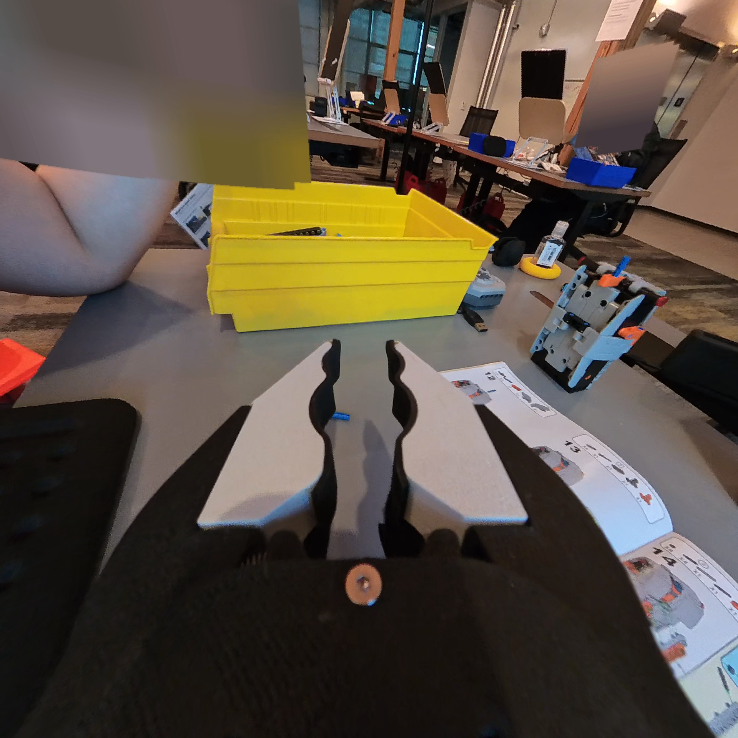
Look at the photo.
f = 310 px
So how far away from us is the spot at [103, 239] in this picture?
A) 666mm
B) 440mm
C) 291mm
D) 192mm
C) 291mm
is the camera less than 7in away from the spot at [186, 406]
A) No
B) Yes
A) No
